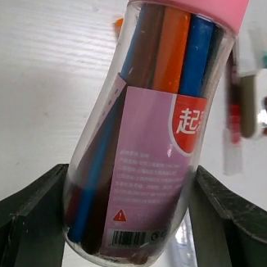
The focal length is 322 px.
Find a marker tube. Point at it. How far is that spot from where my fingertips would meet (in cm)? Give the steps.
Where the fingertips would meet: at (130, 170), depth ≈ 14.9 cm
Marker tube: at (157, 122), depth ≈ 10.5 cm
Forward = object depth − fingertip depth = 10.5 − 14.9 = -4.4 cm
Right of the fingertips ≈ 1.1 cm
Down from the fingertips ≈ -2.1 cm
Straight-line distance = √(forward² + right² + down²) = √((-4.4)² + 1.1² + (-2.1)²) = 5.0 cm
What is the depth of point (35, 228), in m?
0.094
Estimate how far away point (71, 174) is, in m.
0.120
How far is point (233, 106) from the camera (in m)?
0.307
